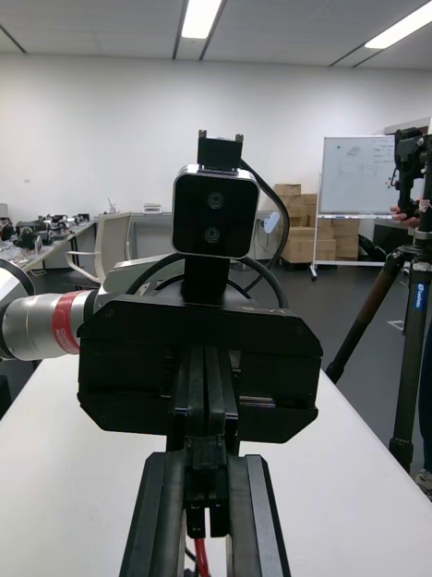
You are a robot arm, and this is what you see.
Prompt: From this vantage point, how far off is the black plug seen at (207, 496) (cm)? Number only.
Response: 8.9

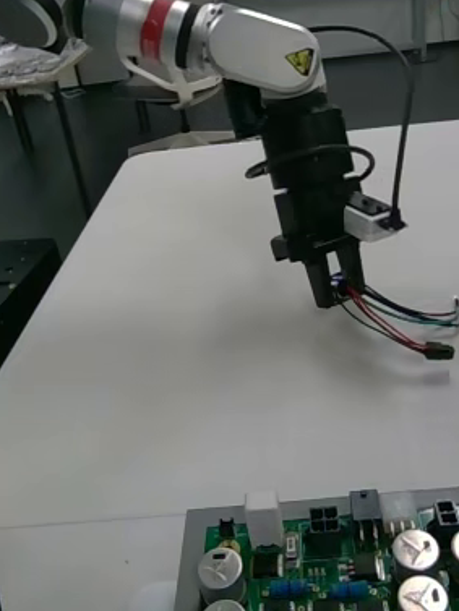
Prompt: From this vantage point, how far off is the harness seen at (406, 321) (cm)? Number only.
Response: 64.8

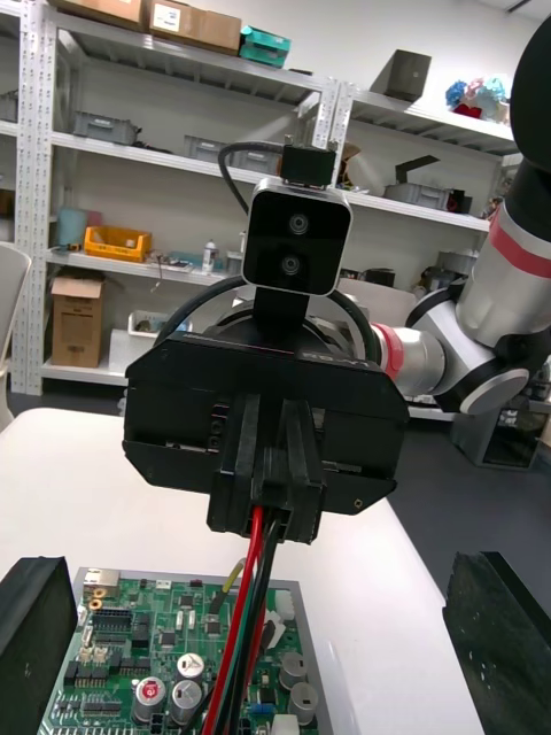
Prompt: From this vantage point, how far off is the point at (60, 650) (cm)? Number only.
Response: 10.4

